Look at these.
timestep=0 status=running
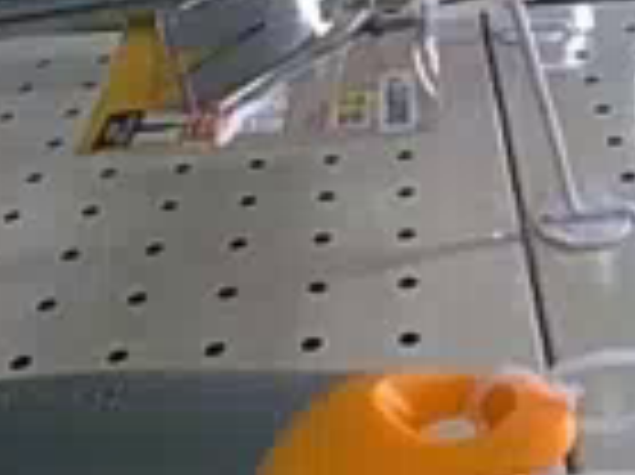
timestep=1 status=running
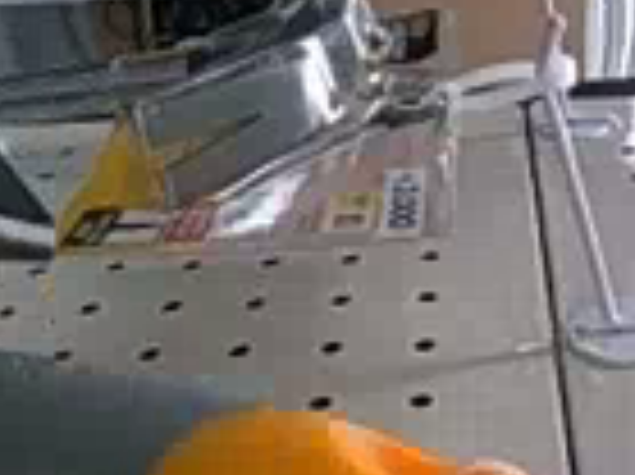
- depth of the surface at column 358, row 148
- The surface at column 358, row 148 sits about 249 millimetres away.
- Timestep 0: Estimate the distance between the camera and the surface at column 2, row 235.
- Depth: 374 millimetres.
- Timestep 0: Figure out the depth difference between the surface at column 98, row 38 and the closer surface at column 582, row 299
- About 231 millimetres.
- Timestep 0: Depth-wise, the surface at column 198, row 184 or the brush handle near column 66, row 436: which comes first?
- That would be the brush handle near column 66, row 436.
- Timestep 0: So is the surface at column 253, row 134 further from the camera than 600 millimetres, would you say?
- No
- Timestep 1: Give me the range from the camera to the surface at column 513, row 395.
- Its depth is about 278 millimetres.
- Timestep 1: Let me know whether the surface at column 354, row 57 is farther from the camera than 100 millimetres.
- Yes
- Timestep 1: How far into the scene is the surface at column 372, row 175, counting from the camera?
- 234 millimetres or so.
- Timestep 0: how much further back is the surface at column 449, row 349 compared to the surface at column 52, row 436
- 149 millimetres.
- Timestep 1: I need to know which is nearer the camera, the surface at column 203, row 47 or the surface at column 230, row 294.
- Pretty sure it's the surface at column 203, row 47.
